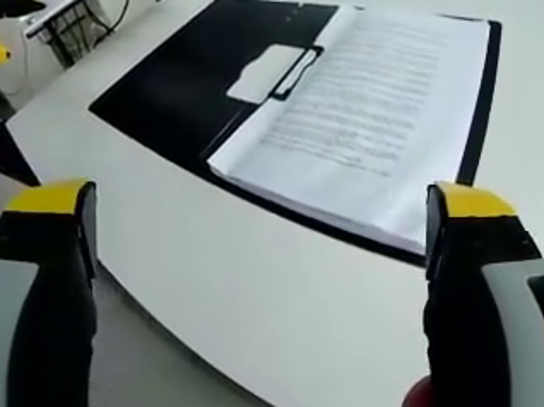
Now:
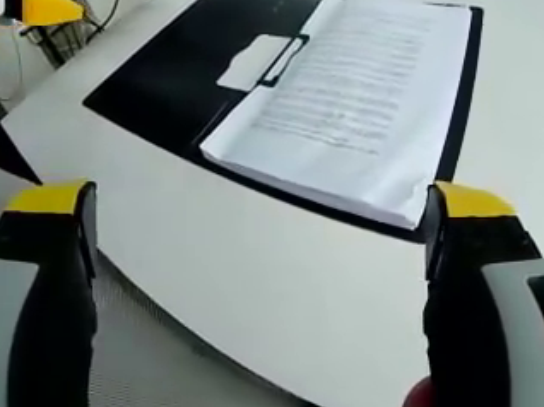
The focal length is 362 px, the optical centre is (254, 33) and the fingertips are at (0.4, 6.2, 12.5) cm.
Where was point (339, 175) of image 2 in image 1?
[351, 196]
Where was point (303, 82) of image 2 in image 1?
[315, 97]
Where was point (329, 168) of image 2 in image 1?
[340, 189]
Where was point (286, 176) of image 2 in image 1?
[296, 196]
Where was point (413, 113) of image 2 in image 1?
[427, 133]
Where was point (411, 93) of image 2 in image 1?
[426, 111]
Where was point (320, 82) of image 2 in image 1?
[333, 98]
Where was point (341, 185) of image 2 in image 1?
[352, 207]
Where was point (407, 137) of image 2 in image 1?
[421, 159]
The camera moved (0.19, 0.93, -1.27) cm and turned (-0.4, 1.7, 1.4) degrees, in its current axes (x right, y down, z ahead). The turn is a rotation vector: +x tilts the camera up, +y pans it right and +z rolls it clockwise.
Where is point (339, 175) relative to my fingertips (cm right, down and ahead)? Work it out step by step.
Match in image 1: (351, 196)
Lens distortion: too large to triangulate
Depth: about 27.0 cm
Right of the camera: about 6.8 cm
Down from the camera: about 11.4 cm
Offset = (right, down, depth) - fingertips = (6.8, 11.4, 27.0) - (0.4, 6.2, 12.5) = (6.4, 5.2, 14.5) cm
Would closing now pinch that exact spot? no
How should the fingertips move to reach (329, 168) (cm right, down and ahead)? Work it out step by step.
Match in image 1: (340, 189)
Lens distortion: too large to triangulate
Depth: about 28.1 cm
Right of the camera: about 6.2 cm
Down from the camera: about 11.2 cm
Offset = (right, down, depth) - fingertips = (6.2, 11.2, 28.1) - (0.4, 6.2, 12.5) = (5.8, 5.0, 15.6) cm
Would closing now pinch that exact spot? no
